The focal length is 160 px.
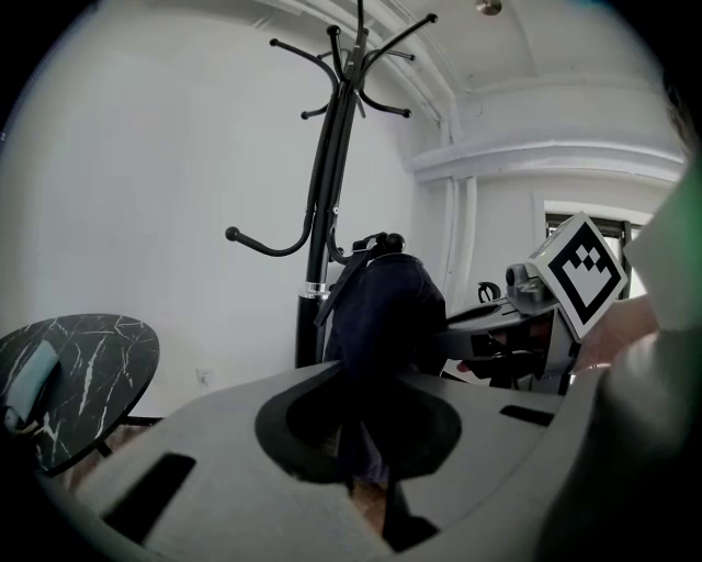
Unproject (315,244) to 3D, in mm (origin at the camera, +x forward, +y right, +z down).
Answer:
(237, -54, -52)

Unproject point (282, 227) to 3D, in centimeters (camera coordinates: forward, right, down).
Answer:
(78.2, -35.3, -26.4)

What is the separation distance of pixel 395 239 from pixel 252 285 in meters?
0.792

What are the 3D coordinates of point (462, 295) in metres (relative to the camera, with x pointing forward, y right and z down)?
(1.239, 0.926, 0.135)

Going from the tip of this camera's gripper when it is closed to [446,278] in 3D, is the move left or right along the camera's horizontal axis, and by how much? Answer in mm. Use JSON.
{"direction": "right", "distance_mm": 832}

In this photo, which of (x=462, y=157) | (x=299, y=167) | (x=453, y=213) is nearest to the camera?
(x=299, y=167)

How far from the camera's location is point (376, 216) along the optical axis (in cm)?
118.8

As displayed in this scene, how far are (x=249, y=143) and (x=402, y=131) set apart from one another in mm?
1398

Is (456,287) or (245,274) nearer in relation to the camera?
(245,274)

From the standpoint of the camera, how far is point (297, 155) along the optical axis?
74.7cm

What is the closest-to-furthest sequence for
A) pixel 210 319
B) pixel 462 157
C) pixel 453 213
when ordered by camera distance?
pixel 210 319, pixel 462 157, pixel 453 213

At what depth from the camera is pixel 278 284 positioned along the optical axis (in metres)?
0.817

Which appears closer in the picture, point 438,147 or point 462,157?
point 462,157

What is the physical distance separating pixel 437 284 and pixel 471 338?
4.758 feet

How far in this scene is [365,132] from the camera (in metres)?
0.990

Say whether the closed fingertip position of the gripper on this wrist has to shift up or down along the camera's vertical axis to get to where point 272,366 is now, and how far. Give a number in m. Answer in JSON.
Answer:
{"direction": "down", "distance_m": 0.450}

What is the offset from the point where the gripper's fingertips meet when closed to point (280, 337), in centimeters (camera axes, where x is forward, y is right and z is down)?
(74.9, -41.1, 27.1)

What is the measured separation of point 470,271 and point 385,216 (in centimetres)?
89.1

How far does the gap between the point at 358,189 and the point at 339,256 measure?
101.6 cm

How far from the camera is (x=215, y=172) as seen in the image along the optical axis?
0.532 m

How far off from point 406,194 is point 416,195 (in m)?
0.182

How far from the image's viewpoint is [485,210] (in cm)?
121.1

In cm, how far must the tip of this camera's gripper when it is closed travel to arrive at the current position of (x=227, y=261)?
79.6

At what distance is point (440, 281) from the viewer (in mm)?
1382

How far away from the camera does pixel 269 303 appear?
801 millimetres

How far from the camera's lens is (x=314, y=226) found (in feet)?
0.765

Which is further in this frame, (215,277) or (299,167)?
(299,167)
